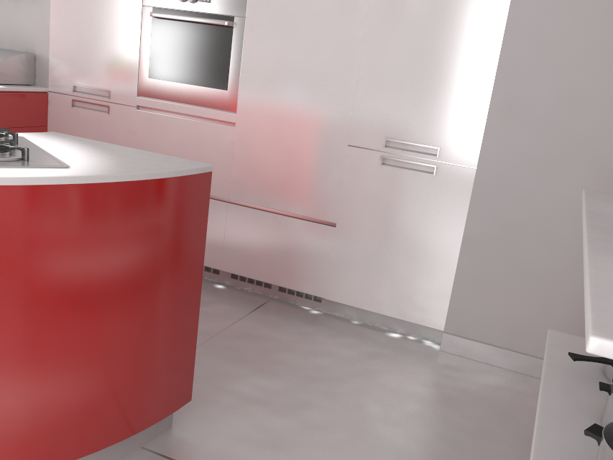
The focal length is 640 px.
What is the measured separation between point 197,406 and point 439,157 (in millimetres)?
1477

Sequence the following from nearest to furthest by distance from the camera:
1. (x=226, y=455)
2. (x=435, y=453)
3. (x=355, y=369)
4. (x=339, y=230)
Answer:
(x=226, y=455) → (x=435, y=453) → (x=355, y=369) → (x=339, y=230)

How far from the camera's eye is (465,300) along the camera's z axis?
2.90m

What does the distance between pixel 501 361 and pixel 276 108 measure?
1583mm

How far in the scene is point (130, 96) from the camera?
3400 millimetres

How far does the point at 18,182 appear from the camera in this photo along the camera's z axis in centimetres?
142

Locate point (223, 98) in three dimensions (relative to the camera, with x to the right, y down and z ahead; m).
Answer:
(-0.41, -0.66, 3.19)

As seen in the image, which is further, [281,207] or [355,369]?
[281,207]

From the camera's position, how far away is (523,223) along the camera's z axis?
2.74 metres

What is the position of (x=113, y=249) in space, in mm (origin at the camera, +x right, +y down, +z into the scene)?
(-493, 49, 1637)

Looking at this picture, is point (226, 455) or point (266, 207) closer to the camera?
point (226, 455)

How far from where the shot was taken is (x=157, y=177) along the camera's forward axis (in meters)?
1.69

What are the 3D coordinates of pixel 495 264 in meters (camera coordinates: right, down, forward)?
(0.84, 0.15, 2.82)

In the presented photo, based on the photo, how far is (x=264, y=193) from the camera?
320 centimetres

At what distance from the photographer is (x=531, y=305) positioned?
2.79m

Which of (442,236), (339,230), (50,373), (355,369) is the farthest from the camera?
(339,230)

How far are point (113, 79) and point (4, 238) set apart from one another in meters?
2.17

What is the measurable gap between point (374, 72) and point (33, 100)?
192 centimetres

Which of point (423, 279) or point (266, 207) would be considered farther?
point (266, 207)

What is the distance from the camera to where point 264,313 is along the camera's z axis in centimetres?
314

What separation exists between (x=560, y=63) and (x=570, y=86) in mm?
101

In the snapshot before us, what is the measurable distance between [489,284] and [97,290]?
1.82 meters

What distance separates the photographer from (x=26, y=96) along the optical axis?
3.48 metres
